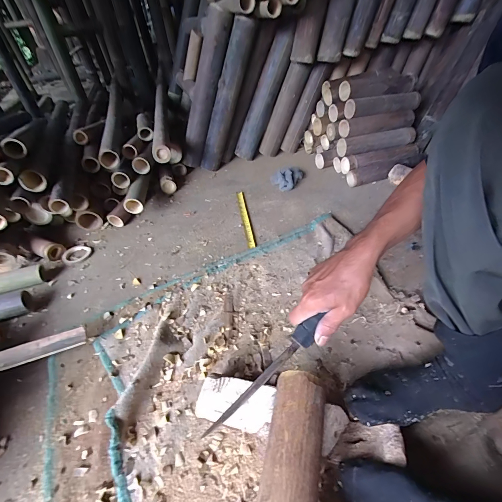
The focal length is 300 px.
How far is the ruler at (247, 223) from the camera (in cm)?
92.0
